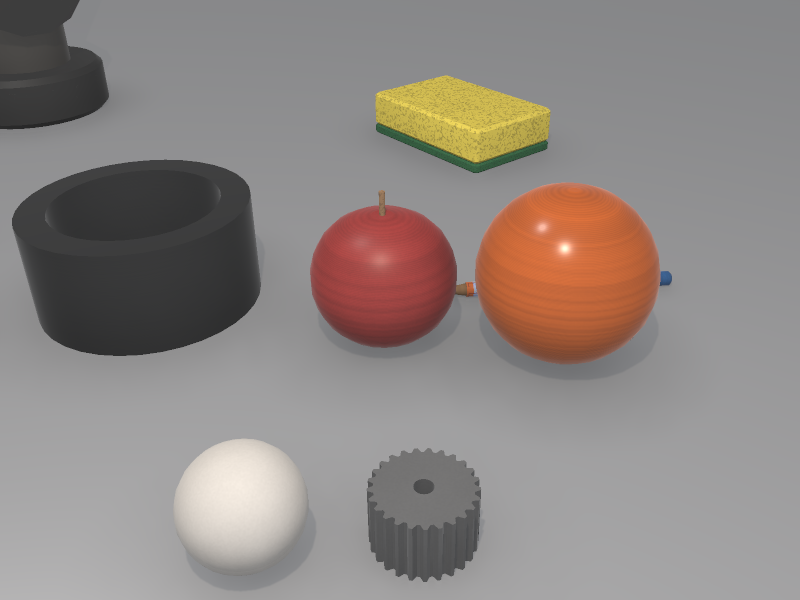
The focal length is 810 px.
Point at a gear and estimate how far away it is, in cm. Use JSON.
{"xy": [423, 514], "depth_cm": 23.8}
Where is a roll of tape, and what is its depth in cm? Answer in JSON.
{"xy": [142, 274], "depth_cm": 32.9}
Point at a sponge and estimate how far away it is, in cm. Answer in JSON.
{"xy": [462, 122], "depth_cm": 51.2}
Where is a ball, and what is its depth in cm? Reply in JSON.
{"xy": [567, 273], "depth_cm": 29.3}
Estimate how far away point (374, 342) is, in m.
0.33
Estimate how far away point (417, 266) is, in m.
0.32
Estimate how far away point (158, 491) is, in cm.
27.8
